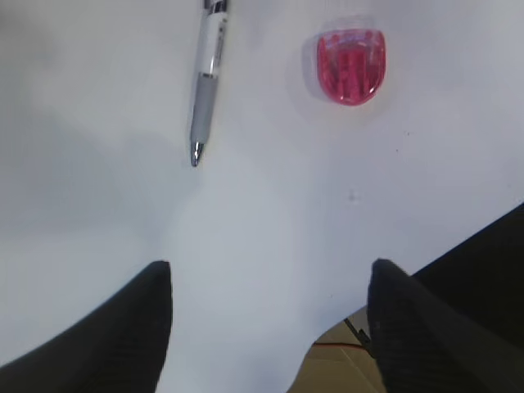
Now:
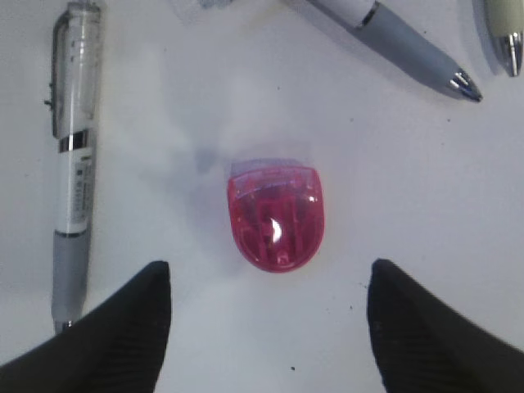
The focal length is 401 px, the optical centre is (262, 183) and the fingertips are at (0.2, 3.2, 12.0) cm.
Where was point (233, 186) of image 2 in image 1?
[321, 42]
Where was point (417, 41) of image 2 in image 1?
out of view
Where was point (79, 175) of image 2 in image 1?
[220, 32]
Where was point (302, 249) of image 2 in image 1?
[368, 88]
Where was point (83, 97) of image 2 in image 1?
out of view
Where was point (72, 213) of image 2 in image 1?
[214, 59]
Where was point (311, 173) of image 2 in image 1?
[378, 33]
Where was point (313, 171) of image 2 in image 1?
[380, 32]
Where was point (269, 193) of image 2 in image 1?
[347, 46]
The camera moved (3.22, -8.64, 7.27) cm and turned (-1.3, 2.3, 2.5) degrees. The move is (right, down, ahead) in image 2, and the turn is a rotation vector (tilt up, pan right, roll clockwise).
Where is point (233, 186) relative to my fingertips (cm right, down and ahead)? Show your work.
Same point in image 1: (321, 42)
Lens distortion: small
Without the rotation = (321, 42) rotated by (1.3, -2.3, -2.5) degrees = (299, 30)
Parallax in y = 30 − 186 = -156 px
Pixels from centre = 30 − 183 = -153 px
Depth = (focal length × move down − pixels from centre × move ahead) ÷ parallax = (401 × (-8.64) − (-153) × 7.27) ÷ (-156) = (-3464.64 − (-1112.31)) ÷ (-156) = -2352.33 ÷ (-156) = 15.1 cm
Right of the camera = (x − centre x) × depth ÷ focal length = (233 − 262) × 15.1 ÷ 401 = -1.1 cm
Down from the camera = (y − centre y) × depth ÷ focal length = (186 − 183) × 15.1 ÷ 401 = 0.1 cm
From the fingertips = (right, down, depth) − fingertips = (-1.1, 0.1, 15.1) − (0.2, 3.2, 12.0) = (-1.3, -3.1, 3.1) cm
Is that point where the fingertips would close? no
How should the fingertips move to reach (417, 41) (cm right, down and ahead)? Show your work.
Same point in image 1: out of view, so can't triangulate
Estimated depth ≈ 14.7 cm
Right of the camera = (x − centre x) × depth ÷ focal length = (417 − 262) × 14.7 ÷ 401 = 5.7 cm
Down from the camera = (y − centre y) × depth ÷ focal length = (41 − 183) × 14.7 ÷ 401 = -5.2 cm
From the fingertips = (right, down, depth) − fingertips = (5.7, -5.2, 14.7) − (0.2, 3.2, 12.0) = (5.5, -8.4, 2.7) cm
Is that point where the fingertips would close? no
